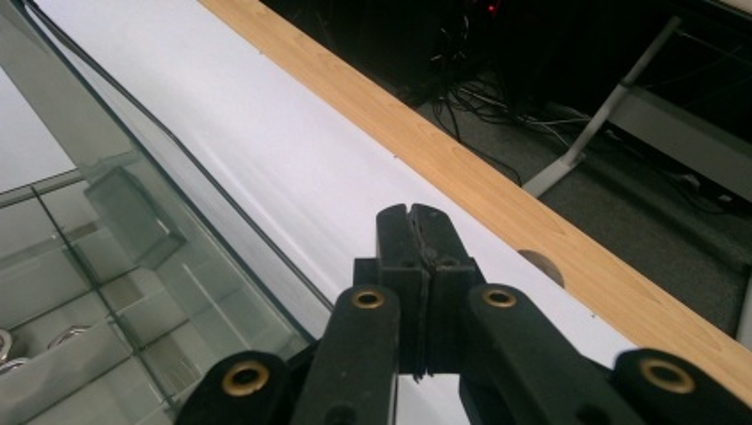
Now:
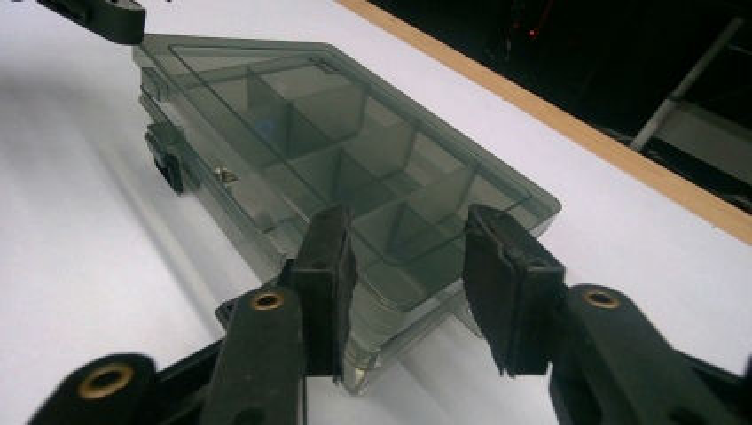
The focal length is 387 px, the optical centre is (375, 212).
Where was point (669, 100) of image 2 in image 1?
[621, 85]
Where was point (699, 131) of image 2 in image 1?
[649, 117]
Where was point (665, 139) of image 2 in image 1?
[618, 123]
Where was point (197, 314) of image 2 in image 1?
out of view
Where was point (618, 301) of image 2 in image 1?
on the gripper
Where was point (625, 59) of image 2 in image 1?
[581, 39]
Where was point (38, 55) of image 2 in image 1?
out of view
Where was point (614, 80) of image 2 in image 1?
[571, 61]
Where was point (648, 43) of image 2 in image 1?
[603, 23]
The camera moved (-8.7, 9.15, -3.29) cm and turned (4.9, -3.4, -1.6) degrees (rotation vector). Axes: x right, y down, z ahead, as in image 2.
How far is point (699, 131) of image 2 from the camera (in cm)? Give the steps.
Match in image 1: (649, 117)
Lens distortion: small
Without the rotation = (649, 117) rotated by (-4.9, 3.4, 1.6) degrees = (682, 156)
Disparity in y = 156 - 131 = 25 px
Pixels from centre = 156 - 212 = -56 px
Depth = (focal length · move down - pixels from centre · move ahead) / disparity = (387 · 9.15 - (-56) · (-3.29)) / 25 = (3541.05 - 184.24) / 25 = 3356.81 / 25 = 134.3 cm
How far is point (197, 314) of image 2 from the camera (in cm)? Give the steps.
Match in image 1: out of view, so can't triangulate
Depth by eye ≈ 16.8 cm
